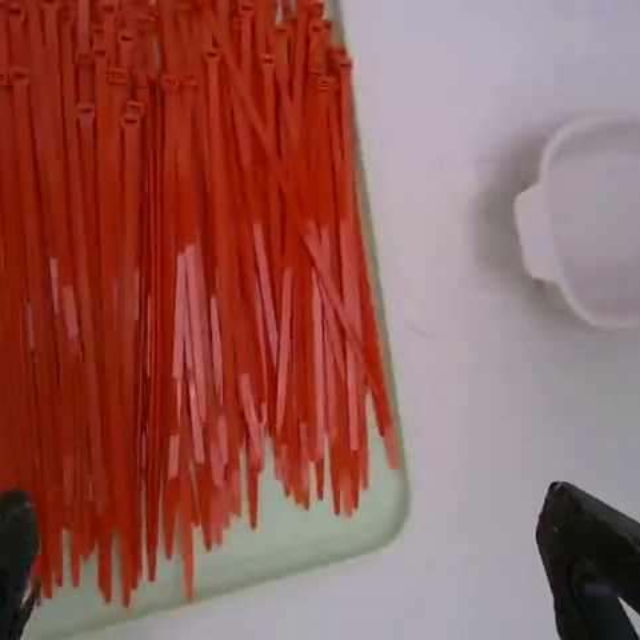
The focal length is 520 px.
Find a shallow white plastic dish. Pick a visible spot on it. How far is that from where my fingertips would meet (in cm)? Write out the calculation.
Where the fingertips would meet: pixel (290, 514), depth ~ 9.5 cm
Shallow white plastic dish: pixel (610, 220), depth ~ 39.8 cm
Forward = object depth - fingertip depth = 39.8 - 9.5 = 30.3 cm
Right of the fingertips ~ 24.8 cm
Down from the fingertips ~ -11.5 cm
Straight-line distance = sqrt(forward**2 + right**2 + down**2) = sqrt(30.3**2 + 24.8**2 + (-11.5)**2) = 40.8 cm
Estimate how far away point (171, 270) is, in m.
0.289
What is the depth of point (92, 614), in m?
0.276
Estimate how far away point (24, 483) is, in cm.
26.5
